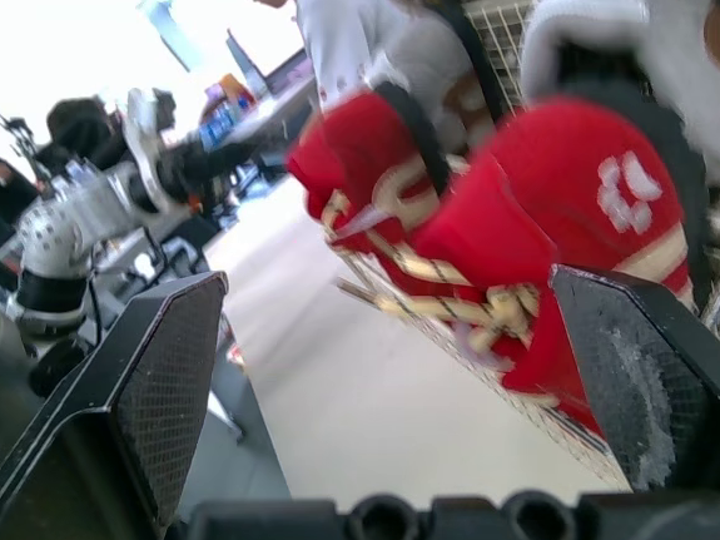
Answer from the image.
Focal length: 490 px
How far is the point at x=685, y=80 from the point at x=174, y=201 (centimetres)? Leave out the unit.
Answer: 40.1
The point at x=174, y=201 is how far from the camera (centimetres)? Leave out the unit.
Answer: 44.0
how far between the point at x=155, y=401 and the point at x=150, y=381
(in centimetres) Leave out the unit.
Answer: 0.3
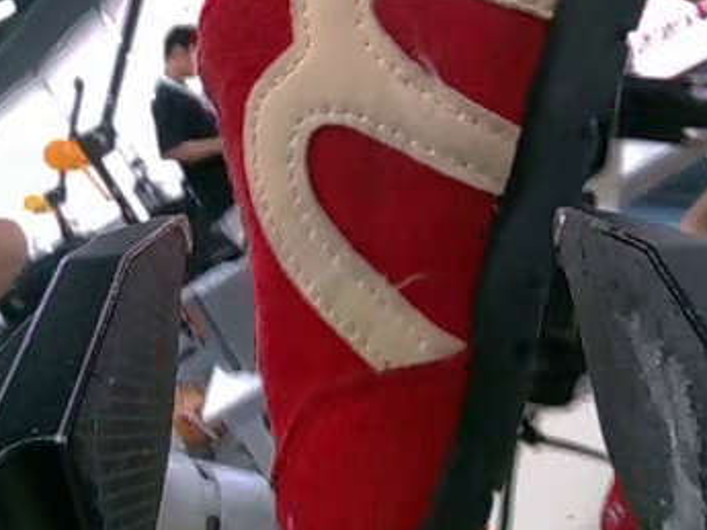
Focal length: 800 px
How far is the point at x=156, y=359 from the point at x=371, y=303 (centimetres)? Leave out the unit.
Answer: 4.6
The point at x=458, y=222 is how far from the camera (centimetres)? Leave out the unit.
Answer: 12.8
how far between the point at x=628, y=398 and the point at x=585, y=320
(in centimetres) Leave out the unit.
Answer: 2.8
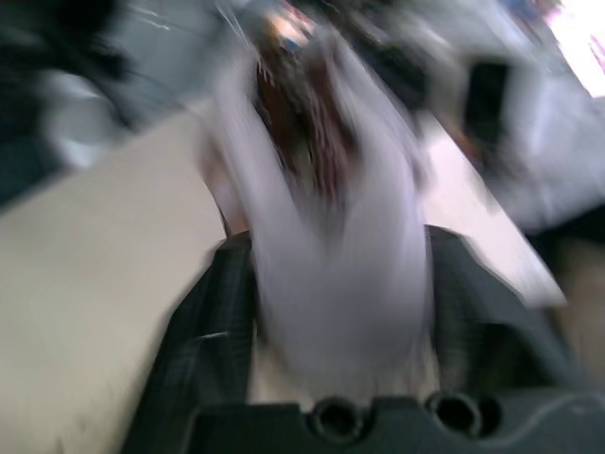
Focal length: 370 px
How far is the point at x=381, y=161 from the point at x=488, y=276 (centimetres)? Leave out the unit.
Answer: 3.1
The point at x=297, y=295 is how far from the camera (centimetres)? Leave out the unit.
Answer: 7.0
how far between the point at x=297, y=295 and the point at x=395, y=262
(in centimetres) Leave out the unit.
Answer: 1.9
